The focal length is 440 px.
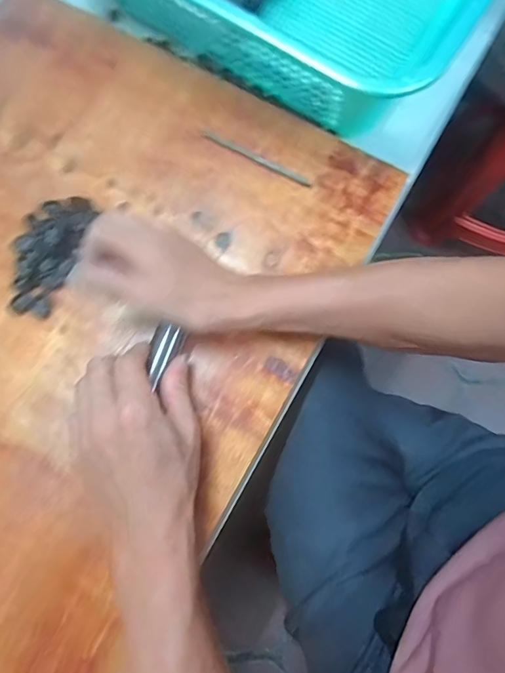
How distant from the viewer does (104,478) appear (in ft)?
0.964

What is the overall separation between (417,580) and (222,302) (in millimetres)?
307

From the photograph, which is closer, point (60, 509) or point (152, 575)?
point (152, 575)

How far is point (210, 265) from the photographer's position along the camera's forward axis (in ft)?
1.140

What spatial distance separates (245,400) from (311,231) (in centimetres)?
16.4

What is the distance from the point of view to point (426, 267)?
32.2cm

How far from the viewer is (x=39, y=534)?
1.115 ft

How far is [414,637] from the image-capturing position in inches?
13.90

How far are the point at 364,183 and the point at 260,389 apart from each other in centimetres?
21.7

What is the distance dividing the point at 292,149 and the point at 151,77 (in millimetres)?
158

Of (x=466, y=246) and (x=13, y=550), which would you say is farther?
(x=466, y=246)

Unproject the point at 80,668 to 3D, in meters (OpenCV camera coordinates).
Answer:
(-0.128, 0.246, 0.326)

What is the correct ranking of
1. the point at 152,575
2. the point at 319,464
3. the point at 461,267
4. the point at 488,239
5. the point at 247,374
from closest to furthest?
the point at 152,575
the point at 461,267
the point at 247,374
the point at 319,464
the point at 488,239

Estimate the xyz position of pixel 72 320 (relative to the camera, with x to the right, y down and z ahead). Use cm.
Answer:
(-15.8, -1.4, 38.4)

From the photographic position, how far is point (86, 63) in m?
0.435

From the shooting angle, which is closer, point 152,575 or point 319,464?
point 152,575

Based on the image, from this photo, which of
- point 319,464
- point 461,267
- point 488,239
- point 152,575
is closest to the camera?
point 152,575

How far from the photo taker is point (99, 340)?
1.245ft

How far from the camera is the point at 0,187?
0.409m

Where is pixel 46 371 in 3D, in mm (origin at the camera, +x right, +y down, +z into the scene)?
(-175, 30, 371)

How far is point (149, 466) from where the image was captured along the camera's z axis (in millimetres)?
293

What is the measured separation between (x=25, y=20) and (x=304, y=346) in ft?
1.403
